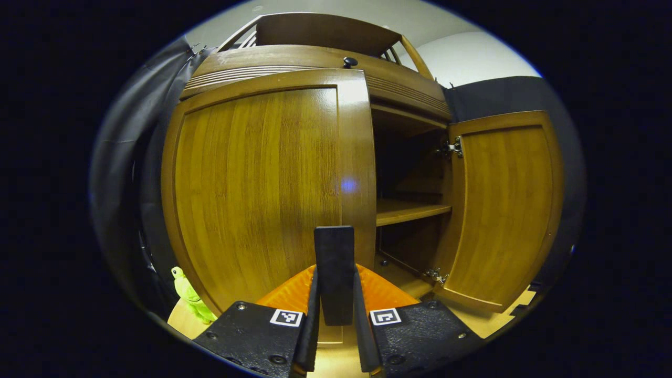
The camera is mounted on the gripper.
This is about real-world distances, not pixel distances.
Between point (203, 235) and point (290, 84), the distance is 205 mm.
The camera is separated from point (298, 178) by 145 mm.
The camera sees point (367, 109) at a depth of 144 mm.
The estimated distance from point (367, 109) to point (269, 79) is 113 mm.
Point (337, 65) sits 206 mm from the camera.
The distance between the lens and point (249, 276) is 140 mm.
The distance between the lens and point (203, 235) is 136 mm.
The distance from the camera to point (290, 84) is 137 mm.
